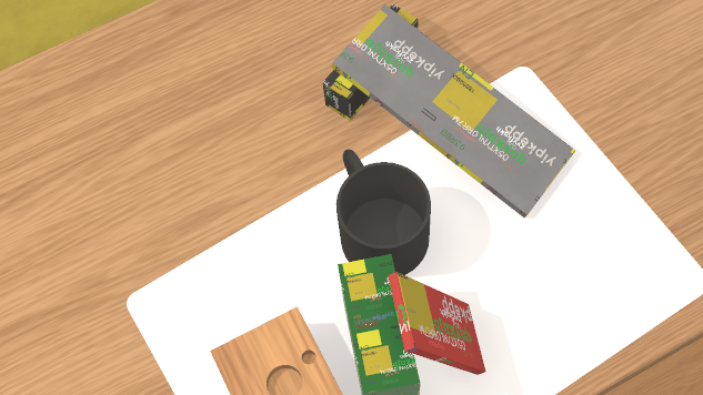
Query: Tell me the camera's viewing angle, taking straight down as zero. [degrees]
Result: 25 degrees.
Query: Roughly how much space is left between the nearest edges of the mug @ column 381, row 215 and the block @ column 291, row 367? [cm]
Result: 7.3cm.
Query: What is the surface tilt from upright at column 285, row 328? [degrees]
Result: 90 degrees.
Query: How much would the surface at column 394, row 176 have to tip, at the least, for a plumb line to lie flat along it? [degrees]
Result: 0 degrees.
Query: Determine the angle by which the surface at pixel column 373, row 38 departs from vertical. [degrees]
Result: 77 degrees.
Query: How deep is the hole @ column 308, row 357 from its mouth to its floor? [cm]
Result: 1.0cm.
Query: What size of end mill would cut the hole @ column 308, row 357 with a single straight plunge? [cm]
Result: 1.3cm.
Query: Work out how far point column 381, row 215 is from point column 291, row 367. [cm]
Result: 18.4cm.
